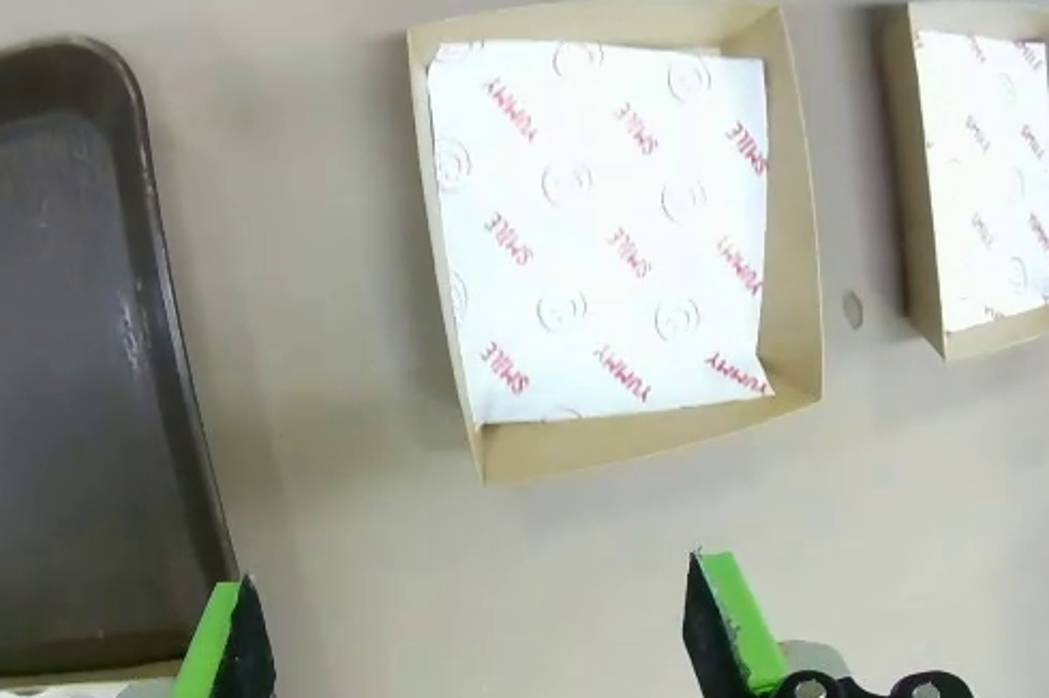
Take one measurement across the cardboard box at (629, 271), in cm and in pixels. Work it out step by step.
True size ≈ 15.4 cm
Edge pixels: (589, 1), (657, 450)
Size in pixels = √((657 − 589)² + (450 − 1)²) = 454 px
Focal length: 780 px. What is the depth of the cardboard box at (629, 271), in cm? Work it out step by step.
Depth = focal length × true size / size in pixels = 780 × 15.4 / 454 = 26.5 cm
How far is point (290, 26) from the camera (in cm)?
23.9
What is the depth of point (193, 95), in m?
0.24
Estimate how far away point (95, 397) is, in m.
0.24
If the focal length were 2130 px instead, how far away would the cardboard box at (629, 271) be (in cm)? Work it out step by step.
Depth = focal length × true size / size in pixels = 2130 × 15.4 / 454 = 72.3 cm
